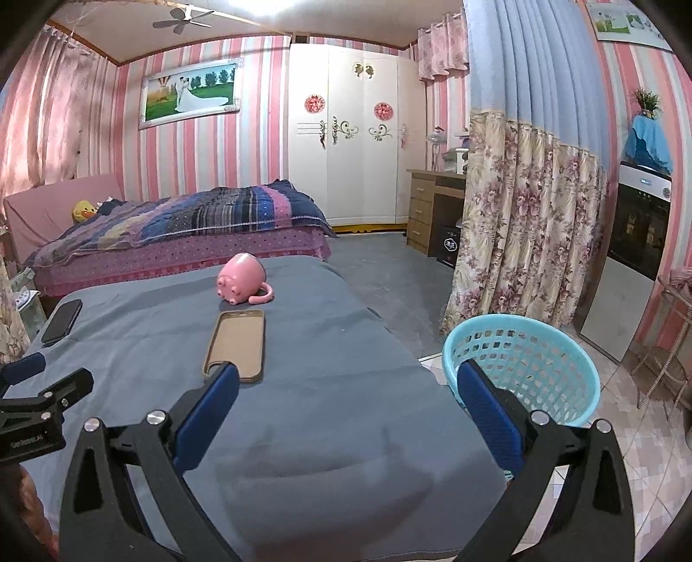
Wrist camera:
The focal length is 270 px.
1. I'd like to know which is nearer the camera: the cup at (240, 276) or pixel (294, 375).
pixel (294, 375)
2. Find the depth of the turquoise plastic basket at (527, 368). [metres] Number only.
0.384
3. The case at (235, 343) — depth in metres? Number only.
0.340
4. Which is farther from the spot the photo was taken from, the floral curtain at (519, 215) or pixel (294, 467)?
floral curtain at (519, 215)
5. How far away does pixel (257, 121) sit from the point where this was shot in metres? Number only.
2.619
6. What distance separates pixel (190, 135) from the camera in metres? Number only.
2.413
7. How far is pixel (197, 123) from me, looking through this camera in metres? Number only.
2.379
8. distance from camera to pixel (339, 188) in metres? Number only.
2.672
